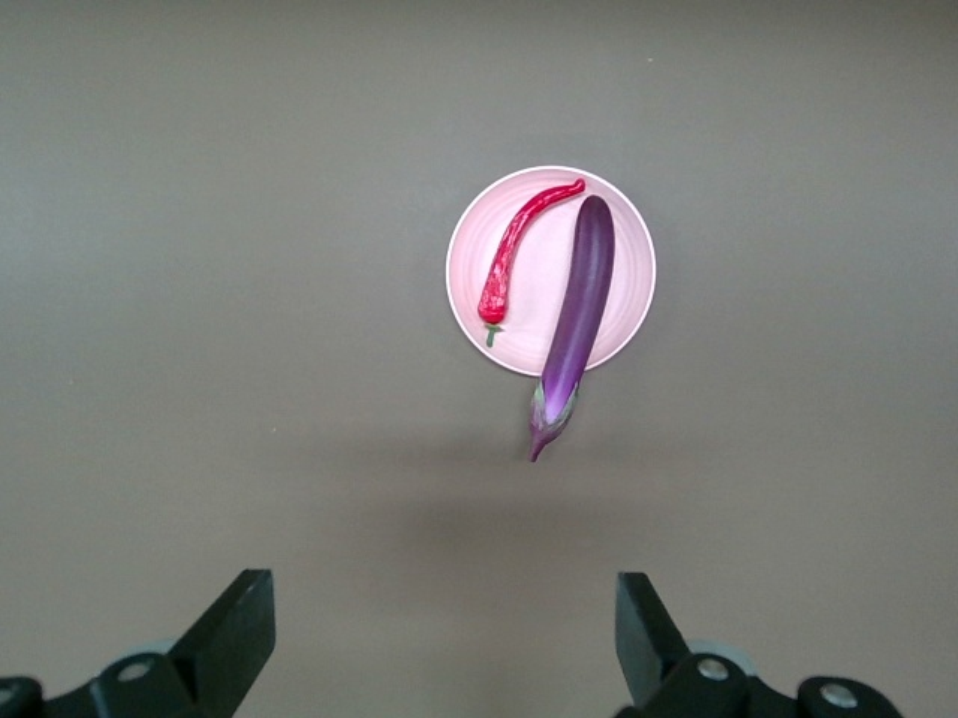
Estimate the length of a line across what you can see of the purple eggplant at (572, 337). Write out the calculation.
Physical size ≈ 22.9 cm
Edge pixels: (546, 444), (605, 203)
Size in the image = √((605 − 546)² + (444 − 203)²) = 248 px
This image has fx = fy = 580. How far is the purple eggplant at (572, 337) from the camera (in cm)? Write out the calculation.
Distance = focal length × physical size / size in the image = 580 × 22.9 / 248 = 53.6 cm
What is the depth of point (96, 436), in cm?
59.7
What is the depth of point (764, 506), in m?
0.579
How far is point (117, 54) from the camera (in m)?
0.563
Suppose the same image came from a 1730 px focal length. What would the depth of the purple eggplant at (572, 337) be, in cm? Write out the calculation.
Distance = focal length × physical size / size in the image = 1730 × 22.9 / 248 = 159.7 cm
